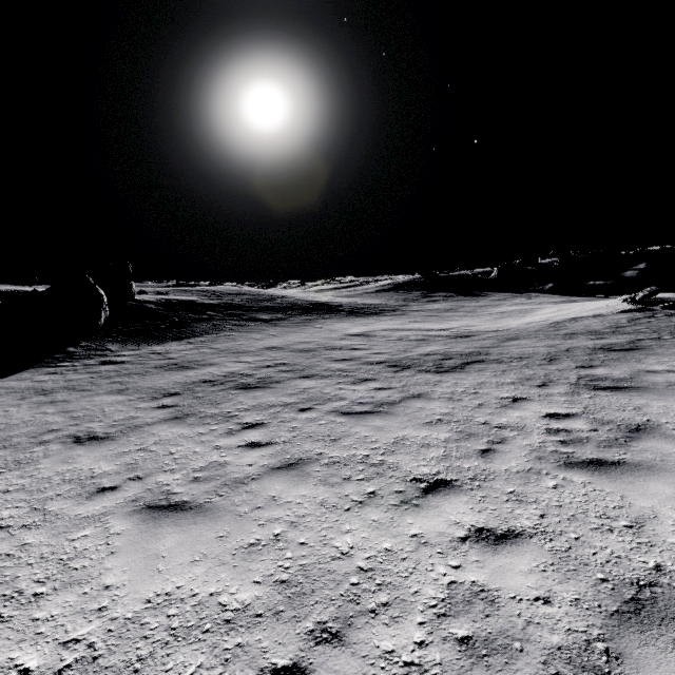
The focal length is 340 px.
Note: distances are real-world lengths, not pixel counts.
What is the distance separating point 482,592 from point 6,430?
33.7 ft

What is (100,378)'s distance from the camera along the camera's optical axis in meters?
12.3

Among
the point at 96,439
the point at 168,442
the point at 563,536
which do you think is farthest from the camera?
the point at 96,439

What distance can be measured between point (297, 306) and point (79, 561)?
25.1m

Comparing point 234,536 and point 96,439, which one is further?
point 96,439

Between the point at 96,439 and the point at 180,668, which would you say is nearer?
the point at 180,668

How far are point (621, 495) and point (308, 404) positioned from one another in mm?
5992

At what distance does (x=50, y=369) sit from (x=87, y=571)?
14053 millimetres

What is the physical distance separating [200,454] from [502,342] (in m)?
12.6

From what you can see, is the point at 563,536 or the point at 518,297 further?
the point at 518,297

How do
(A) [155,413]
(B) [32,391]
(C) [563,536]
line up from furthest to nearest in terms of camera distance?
(B) [32,391] → (A) [155,413] → (C) [563,536]

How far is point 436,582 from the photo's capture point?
2.96 meters

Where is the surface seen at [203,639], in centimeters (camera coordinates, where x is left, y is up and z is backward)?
(104, -233, -260)

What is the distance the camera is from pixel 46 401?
1001 centimetres

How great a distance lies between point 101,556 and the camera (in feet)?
11.9

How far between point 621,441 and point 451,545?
3886 mm

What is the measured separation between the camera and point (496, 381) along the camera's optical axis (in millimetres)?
9102

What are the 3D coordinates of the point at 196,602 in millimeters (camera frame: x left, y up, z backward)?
(1228, -2313, -2943)

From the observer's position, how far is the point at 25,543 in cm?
393

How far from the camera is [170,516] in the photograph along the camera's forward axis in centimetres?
426

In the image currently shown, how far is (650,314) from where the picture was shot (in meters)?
14.5

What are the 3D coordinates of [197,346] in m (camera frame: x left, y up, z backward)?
(7.03, -0.45, -16.98)

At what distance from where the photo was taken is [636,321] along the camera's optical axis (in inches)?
551
